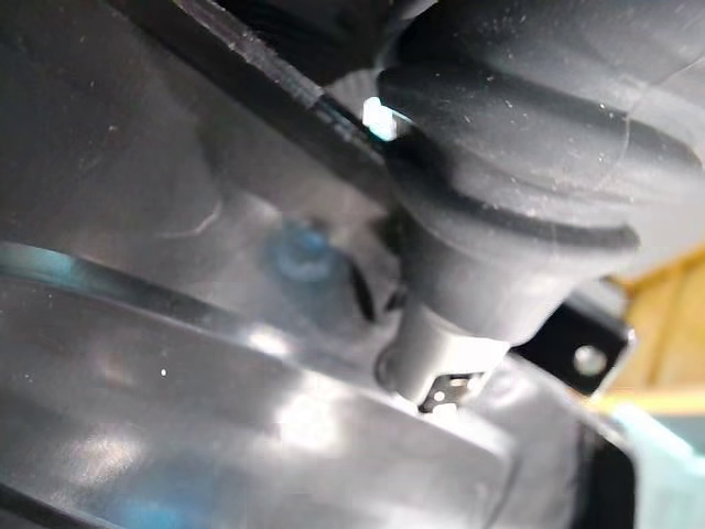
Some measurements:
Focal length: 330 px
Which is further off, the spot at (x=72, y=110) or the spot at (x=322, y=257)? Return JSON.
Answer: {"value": "spot at (x=322, y=257)"}
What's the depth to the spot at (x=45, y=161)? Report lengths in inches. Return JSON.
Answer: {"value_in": 3.6}
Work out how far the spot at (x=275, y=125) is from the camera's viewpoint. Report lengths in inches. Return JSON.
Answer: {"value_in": 4.1}
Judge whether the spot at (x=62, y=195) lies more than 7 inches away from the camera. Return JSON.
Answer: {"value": false}
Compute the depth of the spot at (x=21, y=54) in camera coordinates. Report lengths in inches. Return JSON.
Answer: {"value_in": 3.1}
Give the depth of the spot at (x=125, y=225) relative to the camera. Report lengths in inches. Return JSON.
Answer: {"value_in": 4.3}
